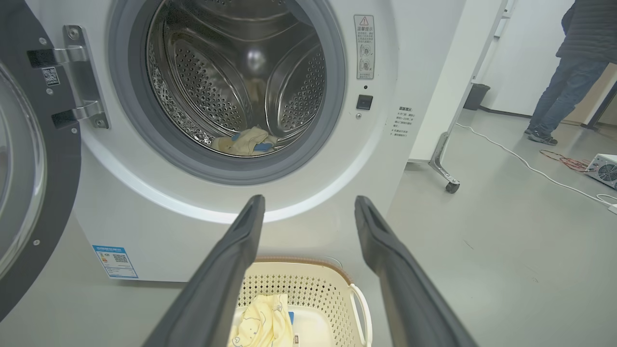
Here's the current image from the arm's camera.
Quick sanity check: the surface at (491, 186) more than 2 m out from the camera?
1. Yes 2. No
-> 2
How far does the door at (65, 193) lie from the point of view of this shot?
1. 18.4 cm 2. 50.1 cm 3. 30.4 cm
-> 3
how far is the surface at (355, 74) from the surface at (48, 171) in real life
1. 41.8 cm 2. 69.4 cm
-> 1
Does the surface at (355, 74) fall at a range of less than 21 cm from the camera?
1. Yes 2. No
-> 2
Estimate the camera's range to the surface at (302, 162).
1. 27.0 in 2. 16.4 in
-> 2
